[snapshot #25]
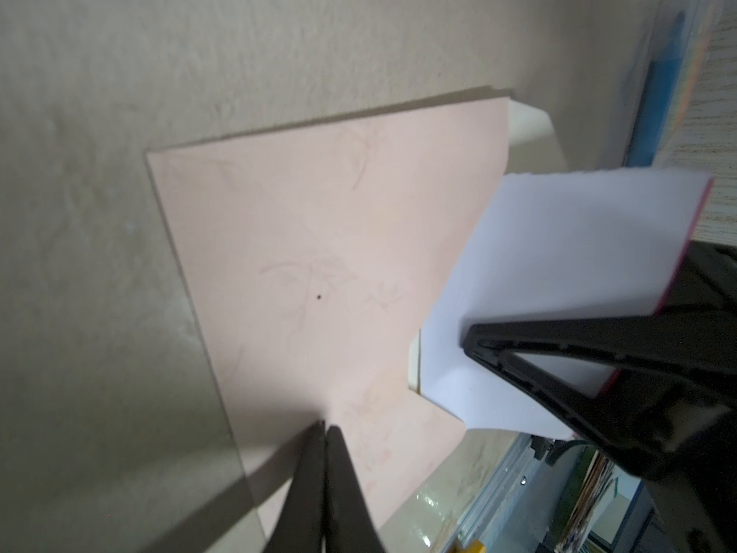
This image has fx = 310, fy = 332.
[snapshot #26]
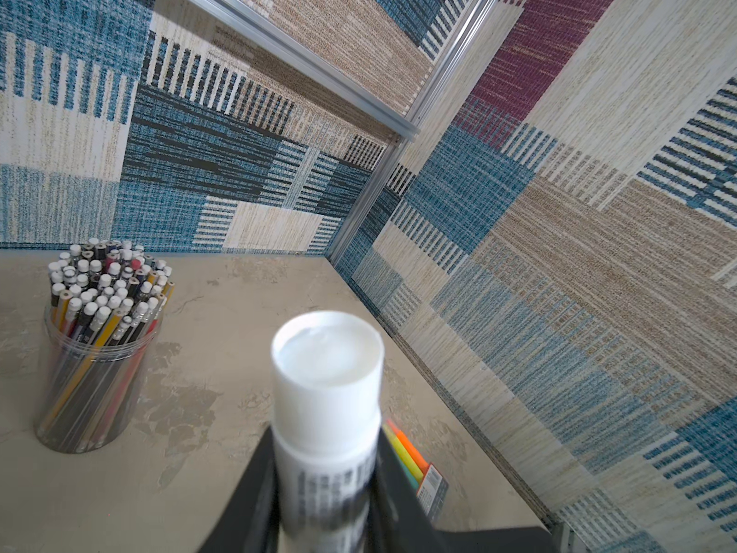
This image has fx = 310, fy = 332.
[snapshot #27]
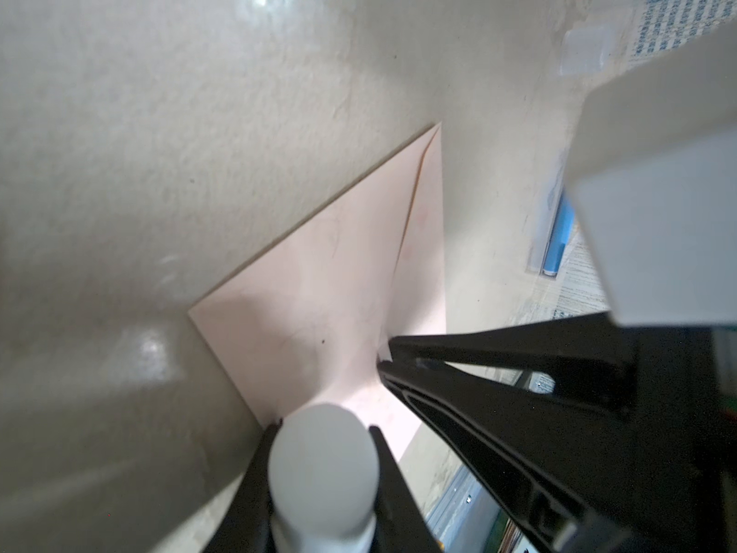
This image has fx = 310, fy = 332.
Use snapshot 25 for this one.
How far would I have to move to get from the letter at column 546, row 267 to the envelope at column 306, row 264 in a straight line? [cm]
9 centimeters
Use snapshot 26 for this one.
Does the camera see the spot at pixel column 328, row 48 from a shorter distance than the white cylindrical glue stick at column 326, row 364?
no
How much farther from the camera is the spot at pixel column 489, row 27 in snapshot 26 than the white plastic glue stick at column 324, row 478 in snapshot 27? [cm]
62 centimeters
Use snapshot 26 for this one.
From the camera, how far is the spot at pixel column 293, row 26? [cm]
46 centimeters
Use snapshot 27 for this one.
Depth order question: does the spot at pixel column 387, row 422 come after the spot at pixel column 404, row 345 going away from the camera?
yes
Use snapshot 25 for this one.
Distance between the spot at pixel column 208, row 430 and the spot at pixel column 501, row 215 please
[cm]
12 centimeters
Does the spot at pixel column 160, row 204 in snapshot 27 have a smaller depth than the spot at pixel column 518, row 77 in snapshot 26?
yes
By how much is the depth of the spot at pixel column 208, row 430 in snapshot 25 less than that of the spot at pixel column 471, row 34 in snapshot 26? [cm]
62 centimeters
